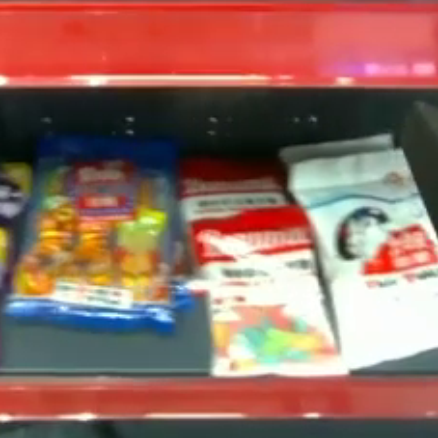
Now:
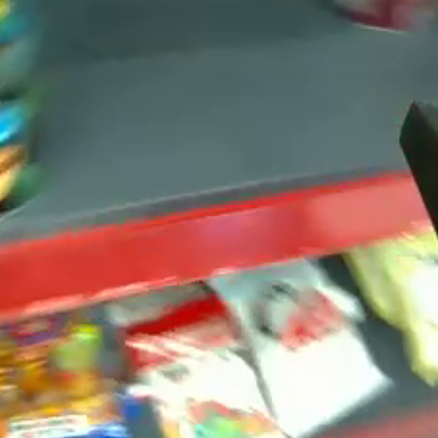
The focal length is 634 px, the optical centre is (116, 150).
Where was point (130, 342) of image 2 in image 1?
[198, 236]
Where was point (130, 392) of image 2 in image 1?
[187, 285]
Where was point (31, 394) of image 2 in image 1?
[84, 261]
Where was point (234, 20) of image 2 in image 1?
out of view
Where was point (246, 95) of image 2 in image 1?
out of view
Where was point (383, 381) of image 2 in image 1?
out of view
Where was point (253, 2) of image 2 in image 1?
out of view
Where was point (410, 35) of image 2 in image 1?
out of view
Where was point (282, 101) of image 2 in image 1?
out of view
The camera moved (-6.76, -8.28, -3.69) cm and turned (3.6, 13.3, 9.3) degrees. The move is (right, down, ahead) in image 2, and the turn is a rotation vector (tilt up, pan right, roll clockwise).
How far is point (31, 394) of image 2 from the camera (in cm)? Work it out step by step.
Match in image 1: (84, 261)
Lens distortion: small
Without the rotation = (84, 261) rotated by (-3.6, -13.3, -9.3) degrees = (-46, 324)
Parallax in x = -46 - 31 = -77 px
Pixels from centre = -46 - 116 = -162 px
Depth = (focal length · move right - pixels from centre · move ahead) / parallax = (634 · (-6.76) - (-162) · (-3.69)) / (-77) = (-4285.84 - 597.78) / (-77) = -4883.62 / (-77) = 63.4 cm
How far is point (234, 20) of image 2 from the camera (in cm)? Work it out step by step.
Match in image 1: out of view, so can't triangulate
Depth by eye ≈ 48.2 cm
